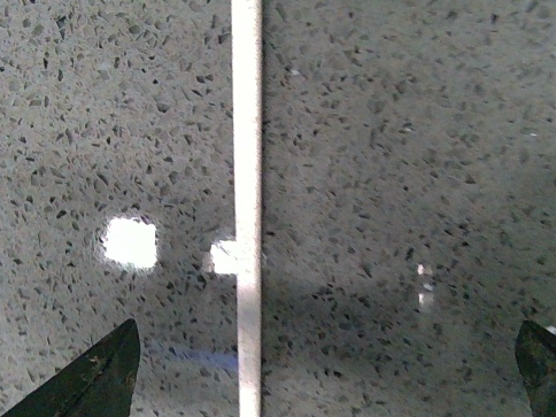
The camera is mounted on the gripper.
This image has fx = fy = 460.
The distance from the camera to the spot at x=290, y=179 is 12 centimeters.
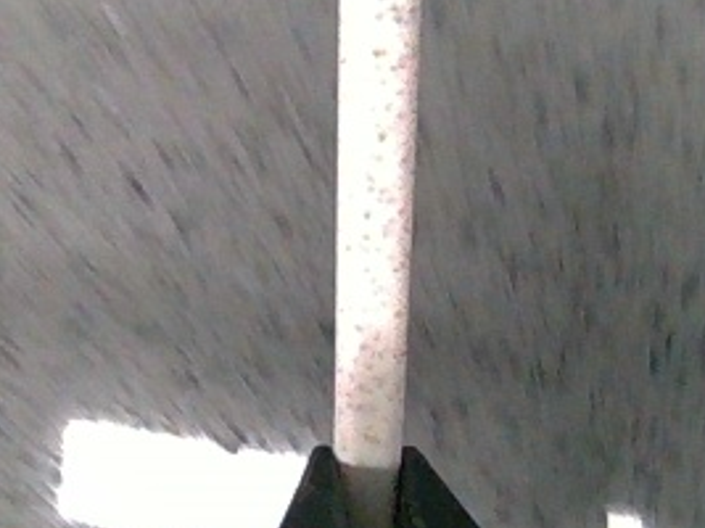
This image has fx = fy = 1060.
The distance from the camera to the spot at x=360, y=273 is 9 centimeters.
